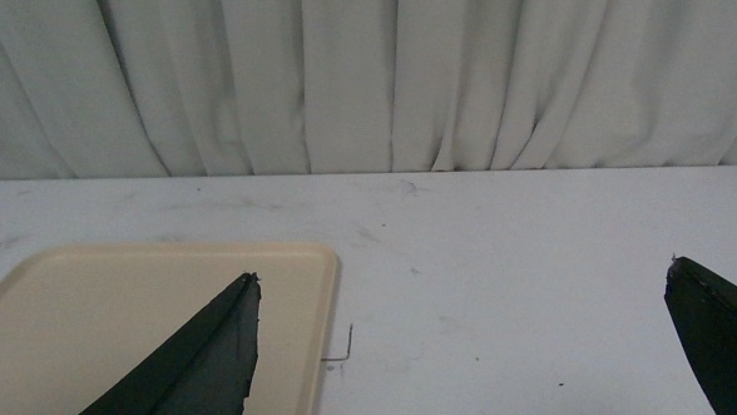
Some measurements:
Moving straight along its axis, the tool tip reaches the level of the plate located at (127, 322) after 8.9 inches.
To reach the plate located at (127, 322), the hand has to go left.
To aim directly at the plate located at (127, 322), the end effector must shift, in its own camera frame, down.
